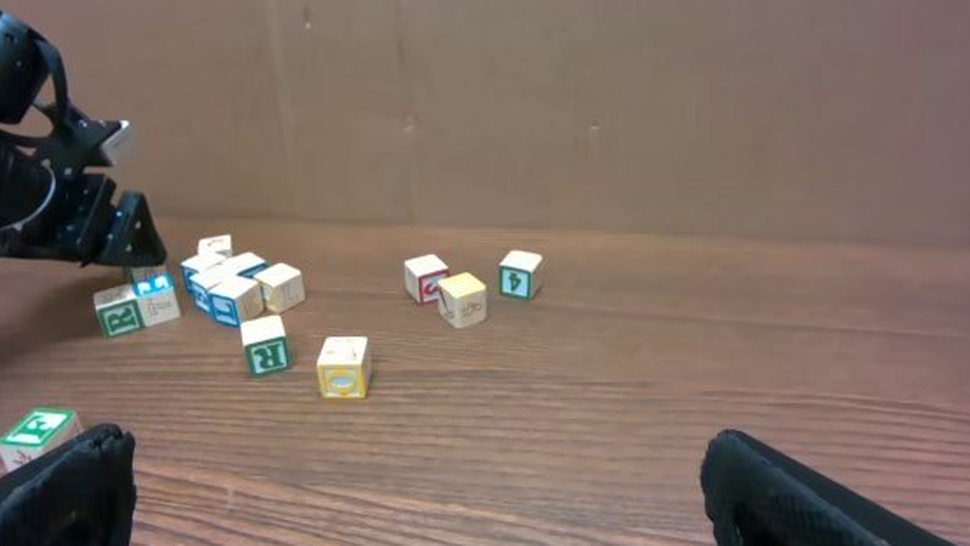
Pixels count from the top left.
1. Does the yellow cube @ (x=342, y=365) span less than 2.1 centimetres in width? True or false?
false
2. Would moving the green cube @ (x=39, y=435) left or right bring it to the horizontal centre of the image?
right
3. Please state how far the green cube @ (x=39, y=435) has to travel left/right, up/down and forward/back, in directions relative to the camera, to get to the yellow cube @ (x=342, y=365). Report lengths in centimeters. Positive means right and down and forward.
[+16.8, -3.1, +4.8]
